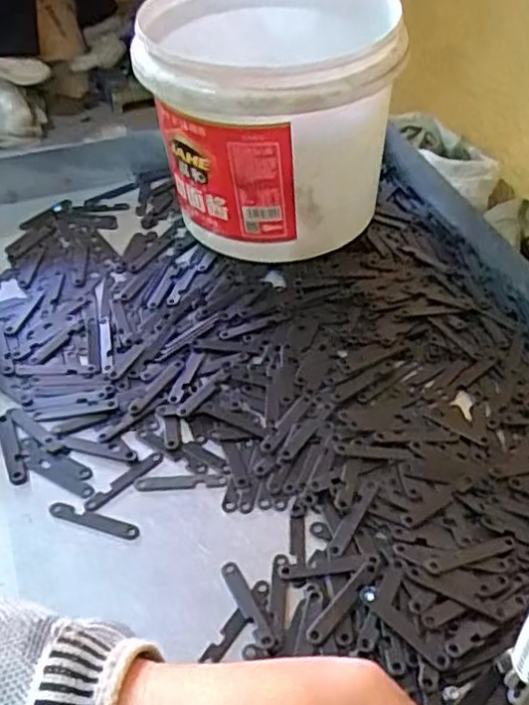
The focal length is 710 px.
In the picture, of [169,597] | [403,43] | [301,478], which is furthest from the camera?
[403,43]

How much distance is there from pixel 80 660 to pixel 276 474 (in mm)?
187

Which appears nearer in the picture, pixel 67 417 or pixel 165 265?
pixel 67 417

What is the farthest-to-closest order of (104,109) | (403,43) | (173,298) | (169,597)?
(104,109) → (173,298) → (403,43) → (169,597)

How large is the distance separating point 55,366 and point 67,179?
235 millimetres

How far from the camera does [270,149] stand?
1.541ft

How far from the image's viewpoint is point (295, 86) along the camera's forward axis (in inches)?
17.20

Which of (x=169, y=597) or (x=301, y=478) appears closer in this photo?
(x=169, y=597)

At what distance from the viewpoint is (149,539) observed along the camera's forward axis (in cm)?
38.5

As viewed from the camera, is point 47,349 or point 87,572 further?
point 47,349

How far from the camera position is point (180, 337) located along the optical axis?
491 mm

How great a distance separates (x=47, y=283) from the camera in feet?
1.747

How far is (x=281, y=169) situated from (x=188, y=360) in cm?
14.3

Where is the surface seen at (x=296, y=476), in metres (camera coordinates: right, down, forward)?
(0.019, 0.071, 0.408)

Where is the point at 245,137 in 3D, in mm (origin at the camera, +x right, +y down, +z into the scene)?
(-13, -141, 468)

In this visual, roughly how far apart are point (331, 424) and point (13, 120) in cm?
194.6

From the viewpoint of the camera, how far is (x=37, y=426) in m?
0.438

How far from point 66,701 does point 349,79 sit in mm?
375

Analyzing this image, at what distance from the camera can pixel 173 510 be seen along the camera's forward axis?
0.398m

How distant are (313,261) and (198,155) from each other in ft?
0.394

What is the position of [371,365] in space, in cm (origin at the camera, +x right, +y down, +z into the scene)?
(7.1, 0.9, 47.1)

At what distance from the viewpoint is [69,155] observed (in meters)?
0.629

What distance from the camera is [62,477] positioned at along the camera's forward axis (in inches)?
16.29
